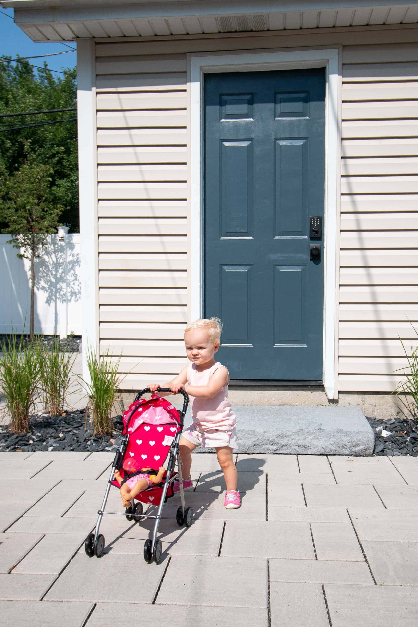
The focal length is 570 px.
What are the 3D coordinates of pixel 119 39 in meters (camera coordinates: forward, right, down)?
(4.82, -0.76, -2.32)

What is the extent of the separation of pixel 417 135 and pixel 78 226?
2152cm

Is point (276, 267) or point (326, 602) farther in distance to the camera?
point (276, 267)

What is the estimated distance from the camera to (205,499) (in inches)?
131

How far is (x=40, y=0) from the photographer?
4.39 metres

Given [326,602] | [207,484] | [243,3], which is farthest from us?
[243,3]

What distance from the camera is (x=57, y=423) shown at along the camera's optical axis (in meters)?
4.79

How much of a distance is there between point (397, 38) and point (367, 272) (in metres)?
1.89

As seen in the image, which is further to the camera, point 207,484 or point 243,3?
point 243,3

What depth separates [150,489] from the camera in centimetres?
271

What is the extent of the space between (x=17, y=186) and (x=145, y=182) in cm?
662

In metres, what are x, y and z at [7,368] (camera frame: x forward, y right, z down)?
(4.36, -1.55, 0.43)

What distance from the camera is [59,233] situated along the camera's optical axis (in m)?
10.8

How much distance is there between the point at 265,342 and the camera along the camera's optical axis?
4855mm

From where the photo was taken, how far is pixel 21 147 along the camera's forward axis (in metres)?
20.0

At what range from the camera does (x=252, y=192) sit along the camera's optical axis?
482 centimetres

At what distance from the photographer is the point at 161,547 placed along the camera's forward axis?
8.46ft

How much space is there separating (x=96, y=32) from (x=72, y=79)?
2250cm

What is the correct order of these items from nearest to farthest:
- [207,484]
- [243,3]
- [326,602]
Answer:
1. [326,602]
2. [207,484]
3. [243,3]

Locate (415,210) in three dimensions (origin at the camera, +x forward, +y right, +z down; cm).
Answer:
(463, 168, -84)

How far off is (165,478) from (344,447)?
1.74 metres

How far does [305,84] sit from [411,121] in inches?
36.0

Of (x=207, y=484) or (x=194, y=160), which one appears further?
(x=194, y=160)
